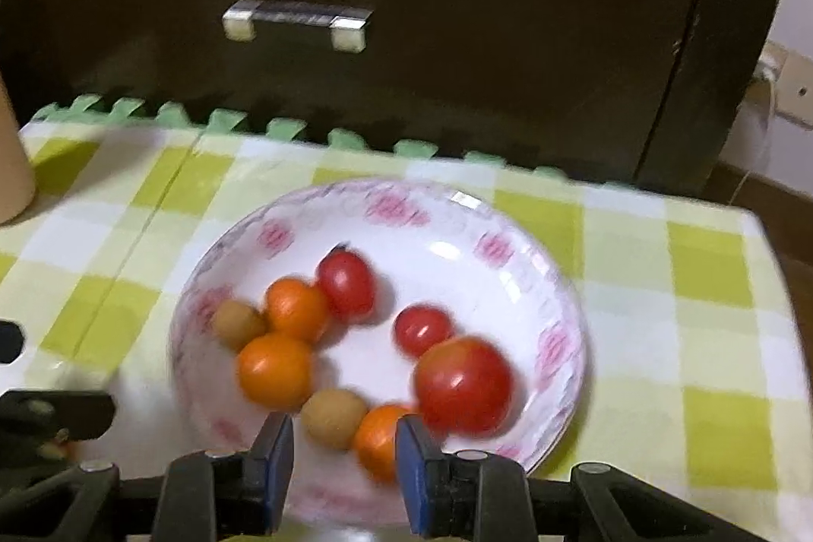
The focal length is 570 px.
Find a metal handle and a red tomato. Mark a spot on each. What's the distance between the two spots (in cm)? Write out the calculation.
Metal handle: pixel (347, 23), depth ≈ 30.3 cm
Red tomato: pixel (461, 380), depth ≈ 21.5 cm
Gap in the image plane ≈ 19.5 cm
Depth gap = 30.3 - 21.5 = 8.8 cm
Distance = √(gap in the image plane² + depth gap²) = √(19.5² + 8.8²) = 21.4 cm
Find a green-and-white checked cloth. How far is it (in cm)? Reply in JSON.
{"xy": [698, 400], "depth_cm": 24.3}
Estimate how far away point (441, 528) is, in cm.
10.0
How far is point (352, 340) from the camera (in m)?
0.27
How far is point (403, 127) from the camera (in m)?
0.36
